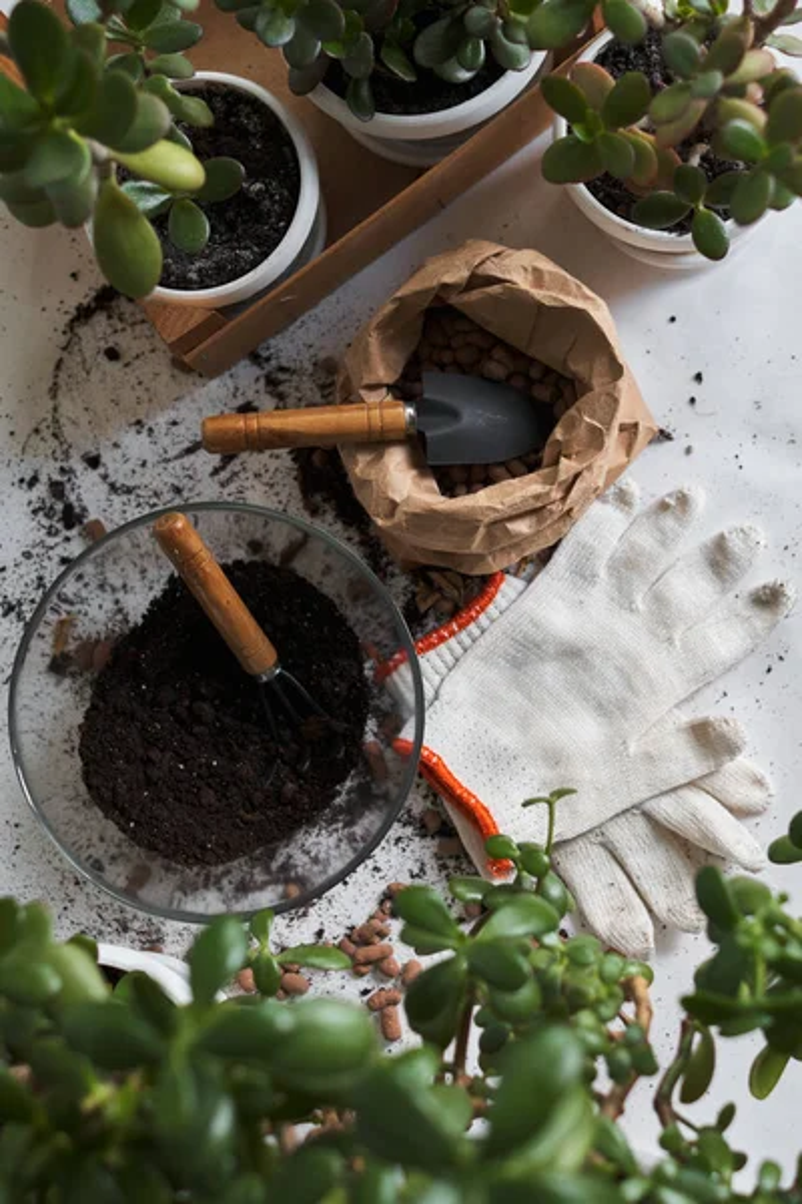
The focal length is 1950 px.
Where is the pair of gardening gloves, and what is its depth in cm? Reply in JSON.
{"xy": [604, 709], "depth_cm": 111.8}
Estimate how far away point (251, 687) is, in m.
1.087
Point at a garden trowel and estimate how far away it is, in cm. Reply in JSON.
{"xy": [391, 420], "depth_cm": 104.8}
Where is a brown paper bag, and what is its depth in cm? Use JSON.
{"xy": [570, 446], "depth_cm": 104.9}
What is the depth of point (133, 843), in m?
1.078
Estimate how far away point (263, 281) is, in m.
1.047
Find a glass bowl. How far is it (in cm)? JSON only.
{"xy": [67, 699], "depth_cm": 109.0}
